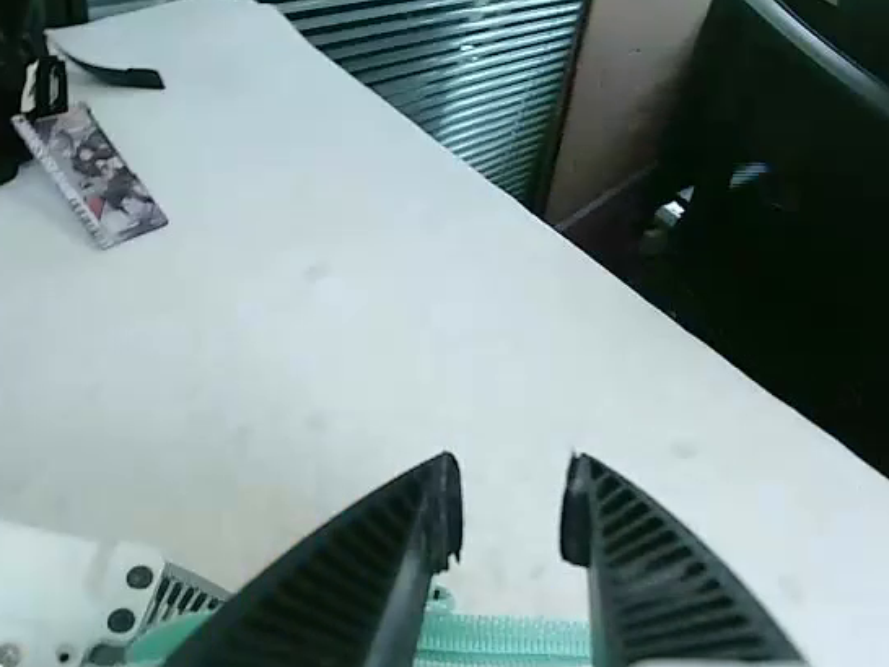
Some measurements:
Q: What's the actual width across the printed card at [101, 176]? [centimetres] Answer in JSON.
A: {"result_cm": 4.9}
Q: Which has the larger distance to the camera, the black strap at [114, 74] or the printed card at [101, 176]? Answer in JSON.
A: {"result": "black strap"}
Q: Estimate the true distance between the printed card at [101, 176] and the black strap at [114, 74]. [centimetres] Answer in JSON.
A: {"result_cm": 16.0}
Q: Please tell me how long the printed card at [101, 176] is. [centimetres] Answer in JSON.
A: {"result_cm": 9.6}
